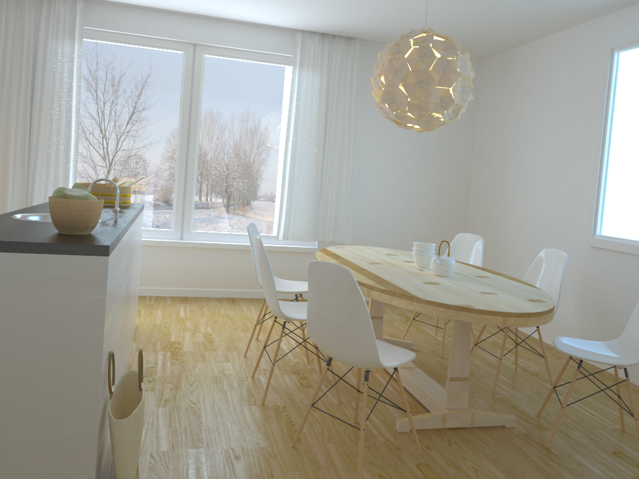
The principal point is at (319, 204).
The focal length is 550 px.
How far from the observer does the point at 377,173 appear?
5.84 m

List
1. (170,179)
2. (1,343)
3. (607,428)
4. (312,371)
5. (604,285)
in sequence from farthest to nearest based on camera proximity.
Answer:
(170,179)
(604,285)
(312,371)
(607,428)
(1,343)

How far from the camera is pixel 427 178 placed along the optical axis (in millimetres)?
5996

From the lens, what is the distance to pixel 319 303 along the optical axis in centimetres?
241

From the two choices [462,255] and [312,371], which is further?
[462,255]

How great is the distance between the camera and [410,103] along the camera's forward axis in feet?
10.6

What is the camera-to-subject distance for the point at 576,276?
4453 millimetres

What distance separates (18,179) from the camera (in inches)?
193

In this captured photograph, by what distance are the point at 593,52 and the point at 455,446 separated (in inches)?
132

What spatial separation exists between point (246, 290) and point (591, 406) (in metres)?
3.27

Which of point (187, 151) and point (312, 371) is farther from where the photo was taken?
point (187, 151)

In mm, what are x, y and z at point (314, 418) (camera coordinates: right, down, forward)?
(-24, 1115, 2875)

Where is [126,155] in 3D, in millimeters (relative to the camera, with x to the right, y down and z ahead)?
(-1846, -469, 5280)

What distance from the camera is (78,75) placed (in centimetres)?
502

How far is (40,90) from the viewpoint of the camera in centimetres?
490

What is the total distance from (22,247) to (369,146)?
14.0ft

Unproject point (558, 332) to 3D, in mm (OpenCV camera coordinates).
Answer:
(1995, 1066, 4617)

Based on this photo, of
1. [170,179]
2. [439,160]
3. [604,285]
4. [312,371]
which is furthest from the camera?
[439,160]

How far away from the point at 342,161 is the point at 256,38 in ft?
4.86

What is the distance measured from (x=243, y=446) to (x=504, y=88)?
4.43m

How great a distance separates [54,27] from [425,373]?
4264 millimetres

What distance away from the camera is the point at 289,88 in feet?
18.5

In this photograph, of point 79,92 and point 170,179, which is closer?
point 79,92
